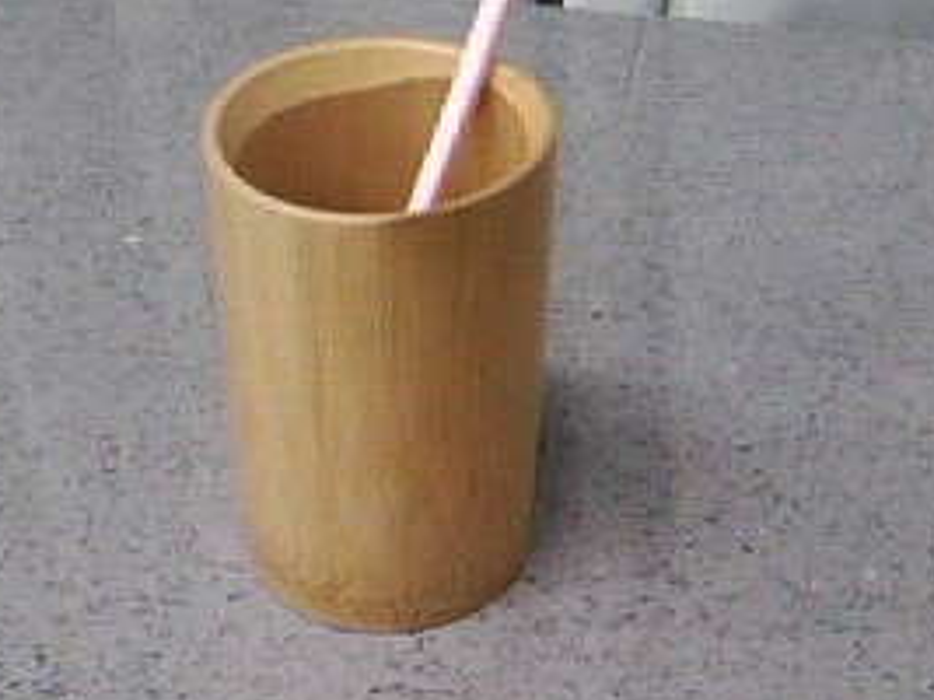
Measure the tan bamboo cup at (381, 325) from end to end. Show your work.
Physical size: about 14.6 cm
Edge pixels: (381, 40), (381, 628)
Apparent size = 628 - 40 = 588 px
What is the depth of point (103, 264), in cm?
57.5
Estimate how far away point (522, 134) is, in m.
0.40
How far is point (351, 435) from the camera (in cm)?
40.1
